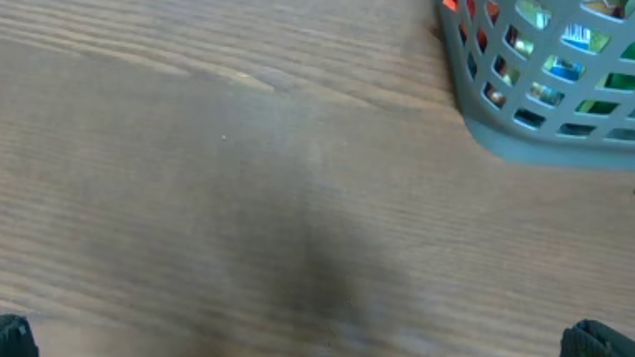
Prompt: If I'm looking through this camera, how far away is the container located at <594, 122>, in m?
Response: Around 0.342 meters

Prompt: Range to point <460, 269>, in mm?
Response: Around 323 millimeters

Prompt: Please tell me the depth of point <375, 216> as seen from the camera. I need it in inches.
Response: Around 13.2 inches

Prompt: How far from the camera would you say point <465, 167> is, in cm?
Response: Around 36.6 centimeters

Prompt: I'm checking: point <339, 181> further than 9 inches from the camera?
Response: Yes

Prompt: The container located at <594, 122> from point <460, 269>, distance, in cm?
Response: Around 12.7 centimeters

